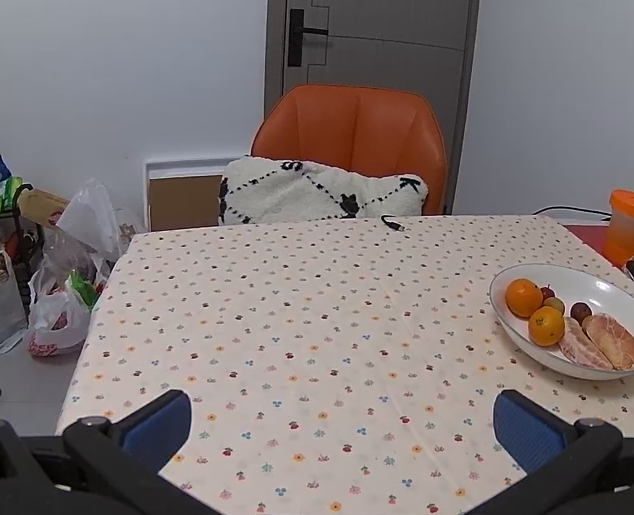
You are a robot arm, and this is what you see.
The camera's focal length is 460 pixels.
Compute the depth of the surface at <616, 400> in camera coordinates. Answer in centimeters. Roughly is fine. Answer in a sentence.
Relative to the camera, the surface at <616, 400> sits at a depth of 36 centimeters.
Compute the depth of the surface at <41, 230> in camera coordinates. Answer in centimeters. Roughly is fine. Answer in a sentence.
Relative to the camera, the surface at <41, 230> sits at a depth of 169 centimeters.
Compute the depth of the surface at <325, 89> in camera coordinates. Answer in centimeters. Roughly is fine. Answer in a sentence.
Relative to the camera, the surface at <325, 89> sits at a depth of 115 centimeters.
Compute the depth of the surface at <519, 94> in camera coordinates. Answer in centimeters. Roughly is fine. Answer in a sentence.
Relative to the camera, the surface at <519, 94> sits at a depth of 153 centimeters.
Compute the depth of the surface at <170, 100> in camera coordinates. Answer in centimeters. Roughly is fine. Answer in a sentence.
Relative to the camera, the surface at <170, 100> sits at a depth of 168 centimeters.
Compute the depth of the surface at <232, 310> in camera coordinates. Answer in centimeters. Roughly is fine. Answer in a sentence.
Relative to the camera, the surface at <232, 310> sits at a depth of 48 centimeters.
